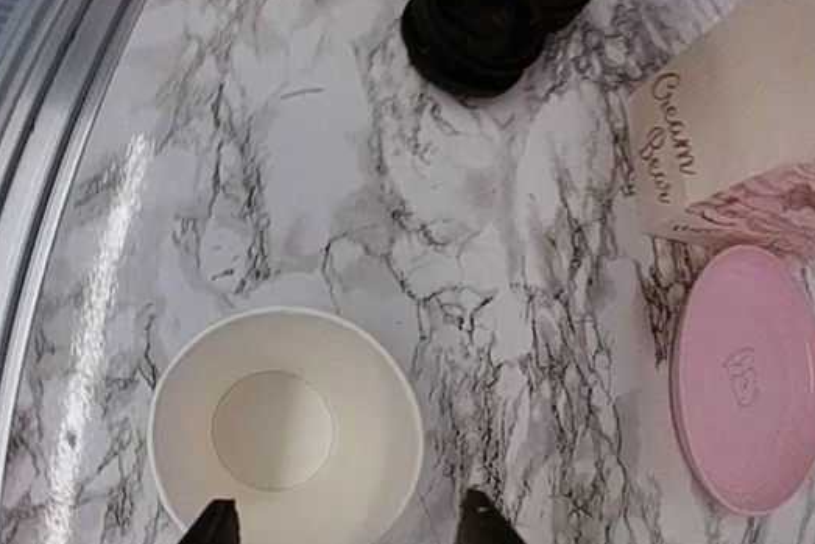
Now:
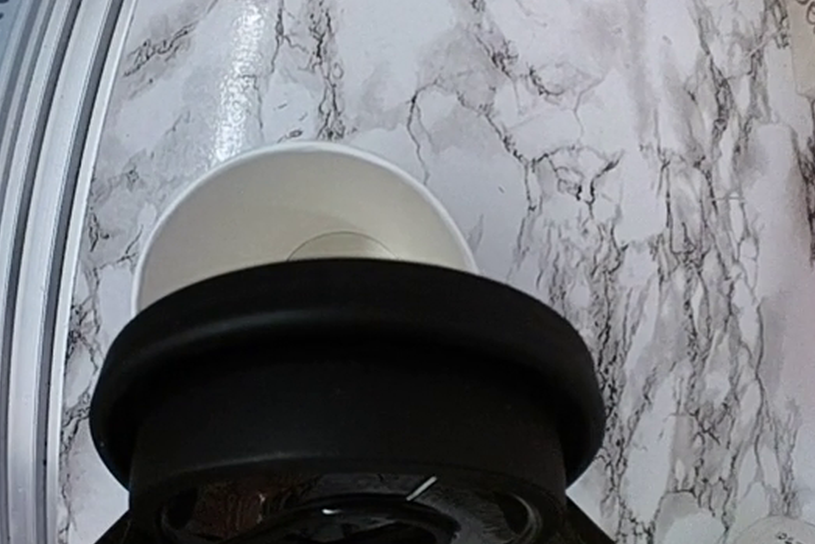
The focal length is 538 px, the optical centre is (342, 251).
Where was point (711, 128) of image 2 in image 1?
[568, 266]
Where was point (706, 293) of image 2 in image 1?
[569, 398]
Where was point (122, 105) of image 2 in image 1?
[72, 230]
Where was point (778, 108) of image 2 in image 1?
[624, 245]
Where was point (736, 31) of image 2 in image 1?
[590, 186]
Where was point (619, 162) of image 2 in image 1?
[493, 298]
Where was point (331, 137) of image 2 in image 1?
[258, 278]
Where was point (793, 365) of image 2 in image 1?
[649, 448]
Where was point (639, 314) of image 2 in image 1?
[514, 417]
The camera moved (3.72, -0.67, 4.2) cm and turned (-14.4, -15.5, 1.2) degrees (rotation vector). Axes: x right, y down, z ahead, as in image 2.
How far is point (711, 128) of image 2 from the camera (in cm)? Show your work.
Same point in image 1: (568, 266)
Lens distortion: too large to triangulate
Depth ≈ 22.0 cm
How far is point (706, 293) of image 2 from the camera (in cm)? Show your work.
Same point in image 1: (569, 398)
Lens distortion: too large to triangulate
Depth ≈ 21.7 cm
